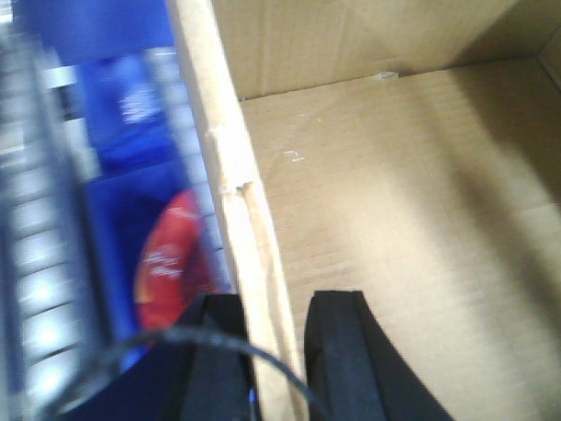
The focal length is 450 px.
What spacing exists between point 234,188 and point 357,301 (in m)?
0.037

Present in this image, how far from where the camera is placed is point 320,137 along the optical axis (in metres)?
0.343

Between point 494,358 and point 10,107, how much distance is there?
19.16 inches

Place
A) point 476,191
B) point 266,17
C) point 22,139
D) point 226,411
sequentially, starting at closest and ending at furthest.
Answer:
1. point 226,411
2. point 266,17
3. point 476,191
4. point 22,139

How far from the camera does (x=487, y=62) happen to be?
1.261ft

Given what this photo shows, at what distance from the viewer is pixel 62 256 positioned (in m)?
0.397

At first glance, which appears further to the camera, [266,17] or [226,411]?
[266,17]

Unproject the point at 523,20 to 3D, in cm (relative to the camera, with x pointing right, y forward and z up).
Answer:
(18.4, 34.6, 14.4)

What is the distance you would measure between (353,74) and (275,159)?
0.316 feet

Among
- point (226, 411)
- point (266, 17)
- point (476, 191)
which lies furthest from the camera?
point (476, 191)

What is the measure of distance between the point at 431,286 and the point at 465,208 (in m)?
0.070

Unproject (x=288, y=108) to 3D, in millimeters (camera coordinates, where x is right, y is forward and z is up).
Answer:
(6, 349, 79)

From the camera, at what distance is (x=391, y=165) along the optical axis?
0.338 meters

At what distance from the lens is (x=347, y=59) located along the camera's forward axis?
336 millimetres

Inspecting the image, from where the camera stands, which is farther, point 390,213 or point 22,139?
point 22,139

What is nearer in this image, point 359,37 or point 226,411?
point 226,411

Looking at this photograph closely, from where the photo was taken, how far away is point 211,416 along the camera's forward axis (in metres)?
0.073

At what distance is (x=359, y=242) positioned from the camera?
0.314 m

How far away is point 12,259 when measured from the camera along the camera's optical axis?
0.378m

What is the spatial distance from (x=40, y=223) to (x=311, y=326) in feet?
1.258

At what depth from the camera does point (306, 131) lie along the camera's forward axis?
0.344 m

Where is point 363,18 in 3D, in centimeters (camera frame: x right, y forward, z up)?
(5.5, 29.9, 12.7)

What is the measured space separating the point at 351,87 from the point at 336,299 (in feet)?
0.944
